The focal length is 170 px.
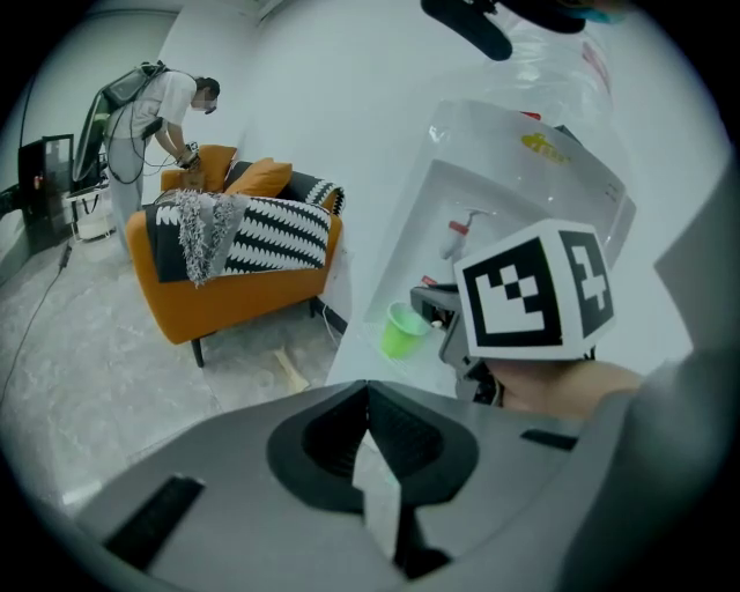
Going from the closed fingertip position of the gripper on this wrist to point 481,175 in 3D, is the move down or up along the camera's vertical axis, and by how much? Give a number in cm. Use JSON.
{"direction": "up", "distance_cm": 19.4}

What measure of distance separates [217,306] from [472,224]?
62.9 cm

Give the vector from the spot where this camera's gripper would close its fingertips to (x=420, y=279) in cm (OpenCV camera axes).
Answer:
(7.3, -8.0, 16.6)

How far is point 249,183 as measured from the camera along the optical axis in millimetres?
462

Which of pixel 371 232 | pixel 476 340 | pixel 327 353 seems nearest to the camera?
pixel 476 340

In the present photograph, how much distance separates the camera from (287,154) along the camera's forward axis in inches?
30.04

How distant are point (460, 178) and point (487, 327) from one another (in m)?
0.20

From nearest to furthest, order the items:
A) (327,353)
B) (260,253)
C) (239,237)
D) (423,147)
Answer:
(423,147) < (239,237) < (260,253) < (327,353)

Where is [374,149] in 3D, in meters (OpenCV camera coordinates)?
(0.015, -0.532, 0.528)

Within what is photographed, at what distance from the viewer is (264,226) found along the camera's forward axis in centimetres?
39.9

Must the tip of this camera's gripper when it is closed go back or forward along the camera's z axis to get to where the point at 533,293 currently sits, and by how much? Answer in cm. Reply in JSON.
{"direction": "back", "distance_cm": 4.6}

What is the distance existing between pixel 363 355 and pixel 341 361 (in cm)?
8.1

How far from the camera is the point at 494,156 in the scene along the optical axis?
14.4 cm

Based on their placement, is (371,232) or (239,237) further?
(371,232)

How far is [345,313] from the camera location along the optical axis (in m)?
0.81

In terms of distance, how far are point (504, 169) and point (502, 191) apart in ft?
0.09

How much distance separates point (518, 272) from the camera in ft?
0.23

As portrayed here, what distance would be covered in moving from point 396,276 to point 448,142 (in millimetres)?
206

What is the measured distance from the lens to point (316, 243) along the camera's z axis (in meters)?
0.55

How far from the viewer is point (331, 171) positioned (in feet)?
2.12

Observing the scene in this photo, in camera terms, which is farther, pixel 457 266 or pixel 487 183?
pixel 487 183

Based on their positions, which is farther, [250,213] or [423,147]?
[250,213]

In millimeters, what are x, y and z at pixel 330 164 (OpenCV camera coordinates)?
(-171, -565, 641)

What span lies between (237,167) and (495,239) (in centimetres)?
173.8

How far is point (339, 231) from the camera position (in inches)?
26.91

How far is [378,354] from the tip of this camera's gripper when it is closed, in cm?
20.2

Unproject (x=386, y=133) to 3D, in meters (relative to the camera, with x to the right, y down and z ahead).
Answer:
(0.059, -0.573, 0.485)
